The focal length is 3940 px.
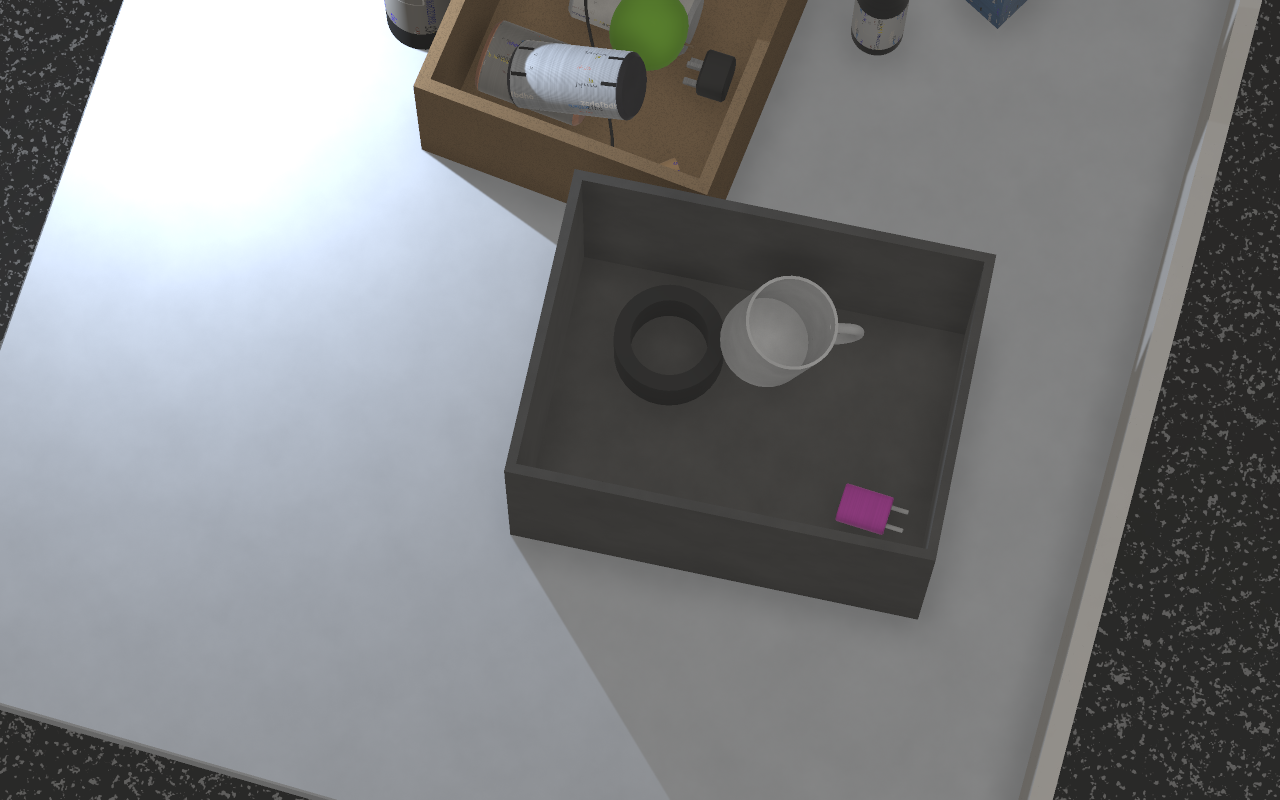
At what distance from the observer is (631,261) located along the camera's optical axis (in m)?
3.856

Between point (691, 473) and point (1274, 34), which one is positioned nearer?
point (691, 473)

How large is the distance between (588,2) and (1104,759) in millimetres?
1254

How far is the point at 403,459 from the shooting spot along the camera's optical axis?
12.512 feet

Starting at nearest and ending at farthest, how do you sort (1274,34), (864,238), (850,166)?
(864,238), (850,166), (1274,34)

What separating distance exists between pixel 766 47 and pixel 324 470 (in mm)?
590

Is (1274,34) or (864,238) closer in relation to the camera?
(864,238)

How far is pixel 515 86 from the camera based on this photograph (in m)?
3.793

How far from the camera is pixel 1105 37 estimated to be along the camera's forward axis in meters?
3.948

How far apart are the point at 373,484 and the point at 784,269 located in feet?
1.470

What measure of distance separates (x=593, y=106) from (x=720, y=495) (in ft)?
1.293

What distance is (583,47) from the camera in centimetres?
378.7

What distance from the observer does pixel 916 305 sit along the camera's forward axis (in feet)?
12.467

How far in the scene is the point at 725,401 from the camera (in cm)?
383.0

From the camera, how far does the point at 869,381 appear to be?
3.837m

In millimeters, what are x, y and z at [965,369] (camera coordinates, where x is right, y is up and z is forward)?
(299, 28, 3613)

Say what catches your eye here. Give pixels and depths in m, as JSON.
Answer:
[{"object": "charger", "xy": [712, 75], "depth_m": 3.888}]

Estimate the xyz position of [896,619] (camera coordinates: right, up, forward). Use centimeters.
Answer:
(24.6, -21.0, 376.9)
